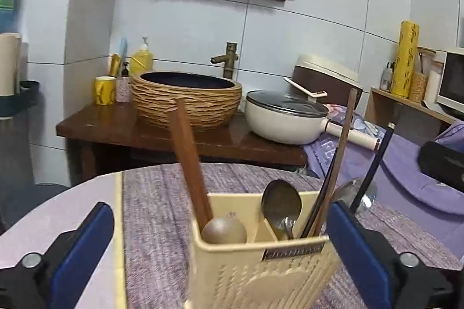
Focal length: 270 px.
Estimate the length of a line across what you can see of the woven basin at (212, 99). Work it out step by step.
Physical size ≈ 34.4 cm
Edges: (132, 96), (238, 104)
Apparent size = √((238 - 132)² + (104 - 96)²) = 106 px
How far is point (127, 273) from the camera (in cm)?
29.4
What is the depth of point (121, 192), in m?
0.457
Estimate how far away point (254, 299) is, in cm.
20.0
